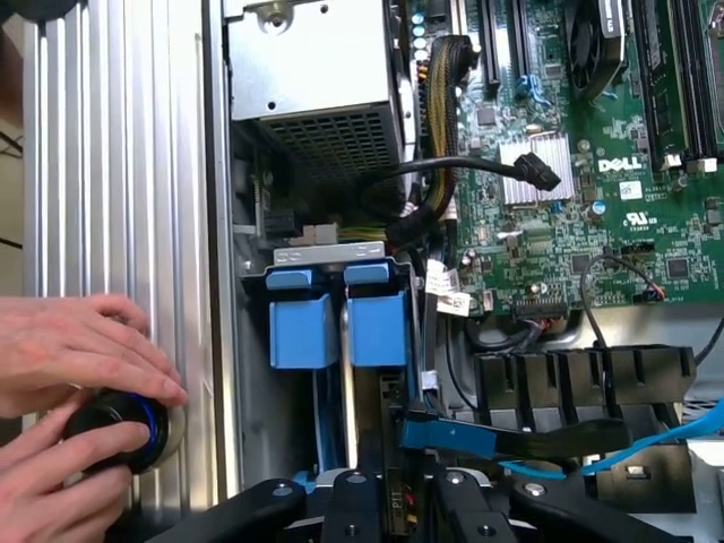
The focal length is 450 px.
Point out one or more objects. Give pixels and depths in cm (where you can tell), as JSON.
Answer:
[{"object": "ribbed grey counter", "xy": [114, 169], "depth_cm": 37.4}, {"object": "silver power-supply box", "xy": [316, 69], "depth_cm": 17.1}, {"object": "round black knob", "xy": [117, 408], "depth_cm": 30.1}, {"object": "flat blue cable", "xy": [453, 434]}, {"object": "disk", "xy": [378, 328], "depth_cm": 16.9}]

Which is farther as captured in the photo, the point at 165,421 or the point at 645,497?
the point at 165,421

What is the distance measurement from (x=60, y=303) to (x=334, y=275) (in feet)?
0.729

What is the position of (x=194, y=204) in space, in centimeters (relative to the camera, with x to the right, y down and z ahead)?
(-13.6, -5.9, 36.1)

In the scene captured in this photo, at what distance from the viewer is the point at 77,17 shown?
1.284ft

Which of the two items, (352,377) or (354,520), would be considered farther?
(352,377)

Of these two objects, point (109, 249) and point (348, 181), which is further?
point (109, 249)

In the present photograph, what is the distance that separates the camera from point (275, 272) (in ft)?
0.575

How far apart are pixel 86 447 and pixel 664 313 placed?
38.0cm

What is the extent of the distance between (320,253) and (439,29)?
228 millimetres

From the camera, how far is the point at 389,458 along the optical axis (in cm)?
16.7

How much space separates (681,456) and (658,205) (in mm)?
162

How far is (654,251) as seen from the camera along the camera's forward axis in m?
0.285

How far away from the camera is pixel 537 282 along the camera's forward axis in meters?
0.293

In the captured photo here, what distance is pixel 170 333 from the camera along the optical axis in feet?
1.165

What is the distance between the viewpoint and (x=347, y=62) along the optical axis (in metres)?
0.170

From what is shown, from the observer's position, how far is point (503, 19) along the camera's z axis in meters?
0.309

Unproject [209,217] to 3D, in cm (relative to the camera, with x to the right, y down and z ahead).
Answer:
(-5.8, -2.3, 17.0)
